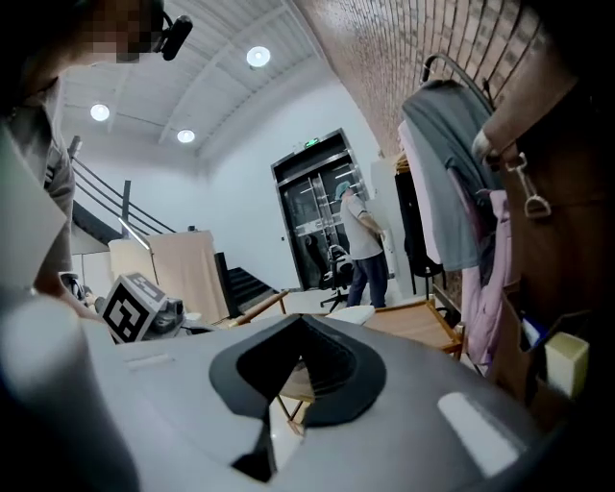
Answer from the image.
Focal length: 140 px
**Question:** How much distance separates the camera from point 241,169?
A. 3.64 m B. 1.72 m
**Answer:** A

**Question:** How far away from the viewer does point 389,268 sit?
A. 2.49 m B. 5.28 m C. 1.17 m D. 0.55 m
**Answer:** A

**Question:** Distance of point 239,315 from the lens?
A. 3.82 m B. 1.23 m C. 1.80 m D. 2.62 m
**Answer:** D

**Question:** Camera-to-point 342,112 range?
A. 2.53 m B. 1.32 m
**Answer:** A

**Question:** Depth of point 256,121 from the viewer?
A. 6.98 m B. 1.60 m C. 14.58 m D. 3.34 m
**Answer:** D

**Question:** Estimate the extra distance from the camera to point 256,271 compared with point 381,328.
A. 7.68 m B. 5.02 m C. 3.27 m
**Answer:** C

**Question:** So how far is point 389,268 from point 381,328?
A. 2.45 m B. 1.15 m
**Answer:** A

